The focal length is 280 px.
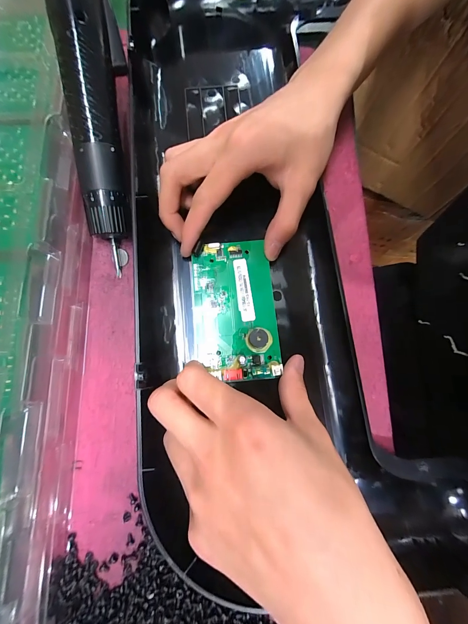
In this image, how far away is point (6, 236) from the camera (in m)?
0.201

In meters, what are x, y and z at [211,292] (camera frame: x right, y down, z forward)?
(-0.018, -0.015, 0.210)

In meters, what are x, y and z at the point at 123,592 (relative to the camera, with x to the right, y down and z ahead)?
(-0.070, 0.176, 0.172)

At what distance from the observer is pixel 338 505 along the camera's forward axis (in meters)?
0.121

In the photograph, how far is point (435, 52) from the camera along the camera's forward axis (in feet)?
1.031

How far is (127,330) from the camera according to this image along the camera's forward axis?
21.3 centimetres

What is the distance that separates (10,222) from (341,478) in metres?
0.271

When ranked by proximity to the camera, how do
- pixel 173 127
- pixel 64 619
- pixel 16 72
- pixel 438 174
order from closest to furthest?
pixel 64 619 < pixel 16 72 < pixel 173 127 < pixel 438 174

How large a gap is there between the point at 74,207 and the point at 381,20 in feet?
0.841

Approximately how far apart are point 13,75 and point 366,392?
38.4 cm

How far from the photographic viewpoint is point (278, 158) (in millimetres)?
185

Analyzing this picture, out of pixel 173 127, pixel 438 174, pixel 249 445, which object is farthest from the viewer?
pixel 438 174

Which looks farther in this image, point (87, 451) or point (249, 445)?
point (87, 451)

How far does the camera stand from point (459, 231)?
0.291 meters

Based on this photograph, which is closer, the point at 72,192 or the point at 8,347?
the point at 8,347

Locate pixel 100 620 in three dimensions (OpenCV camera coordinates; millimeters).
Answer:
(-81, 188, 166)

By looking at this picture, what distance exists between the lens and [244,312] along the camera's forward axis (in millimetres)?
208

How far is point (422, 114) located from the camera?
0.368 m

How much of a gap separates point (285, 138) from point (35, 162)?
0.624 feet

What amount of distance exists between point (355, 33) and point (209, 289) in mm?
205

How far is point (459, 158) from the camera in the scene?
0.390m

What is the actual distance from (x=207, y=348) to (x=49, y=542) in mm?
158

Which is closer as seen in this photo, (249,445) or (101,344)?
(249,445)
